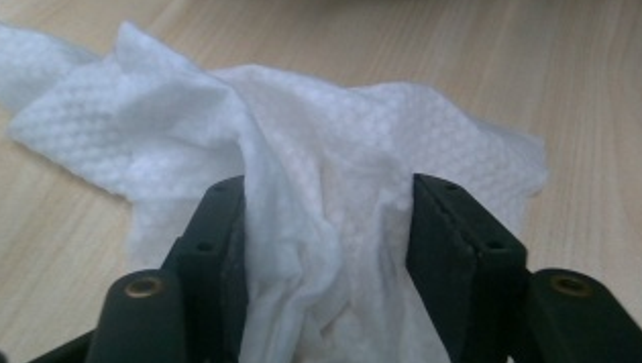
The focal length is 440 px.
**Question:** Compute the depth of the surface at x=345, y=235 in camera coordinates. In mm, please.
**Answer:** 94 millimeters.

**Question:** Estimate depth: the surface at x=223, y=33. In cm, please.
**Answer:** 14.2 centimeters.

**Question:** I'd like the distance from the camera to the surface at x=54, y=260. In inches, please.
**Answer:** 4.1 inches.

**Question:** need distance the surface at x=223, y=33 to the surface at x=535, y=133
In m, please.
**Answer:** 0.104 meters.

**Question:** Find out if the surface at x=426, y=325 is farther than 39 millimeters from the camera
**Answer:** Yes.

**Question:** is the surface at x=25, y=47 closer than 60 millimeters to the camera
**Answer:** No.

